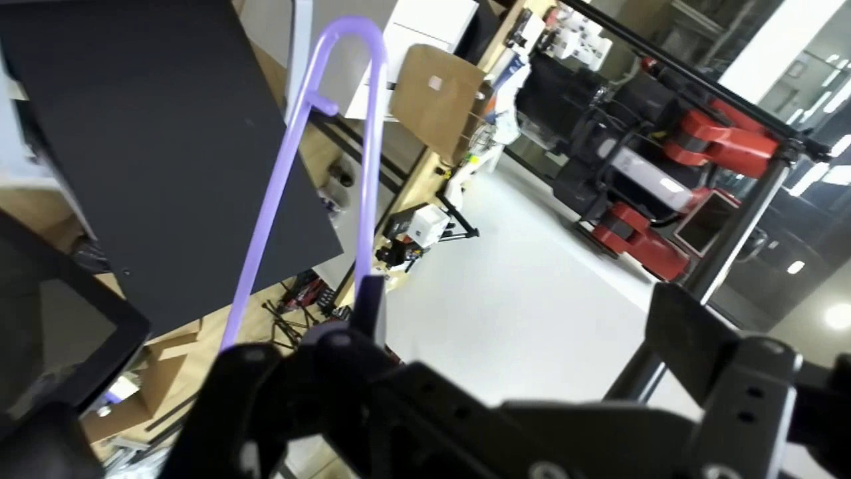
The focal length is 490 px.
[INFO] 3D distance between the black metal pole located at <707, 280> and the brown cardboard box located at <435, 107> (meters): 1.18
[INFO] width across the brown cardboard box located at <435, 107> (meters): 0.29
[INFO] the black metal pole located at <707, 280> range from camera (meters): 0.41
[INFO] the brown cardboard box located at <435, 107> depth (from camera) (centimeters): 148
